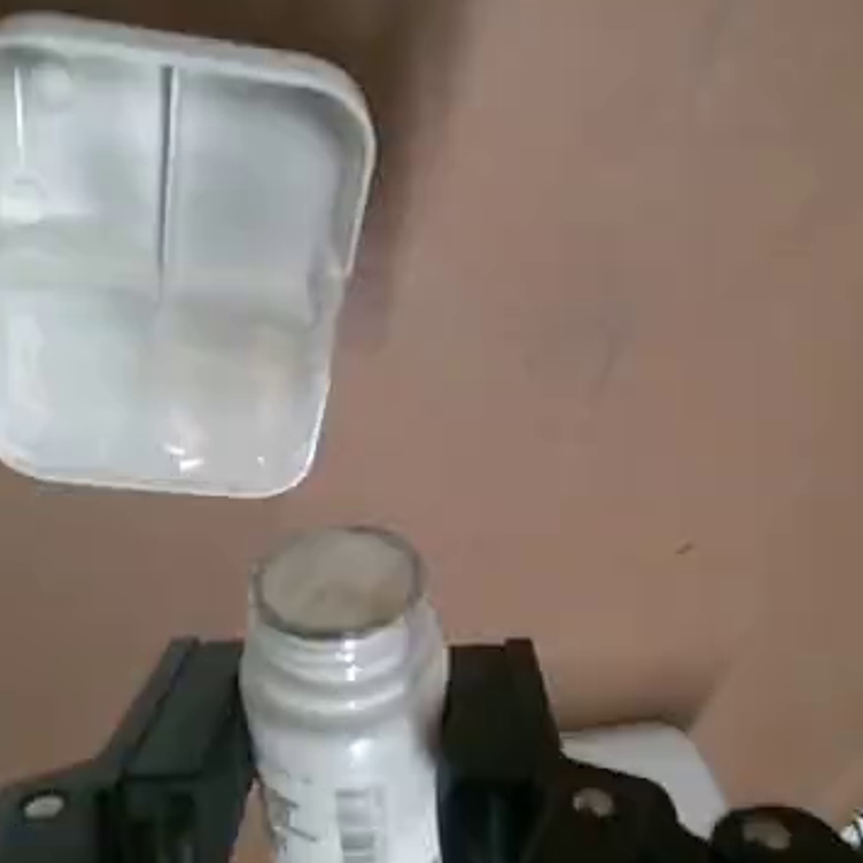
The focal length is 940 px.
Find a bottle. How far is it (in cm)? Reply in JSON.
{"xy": [346, 652], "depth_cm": 11.3}
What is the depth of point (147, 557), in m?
0.275
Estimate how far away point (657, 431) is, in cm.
28.4
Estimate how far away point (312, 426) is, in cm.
21.8
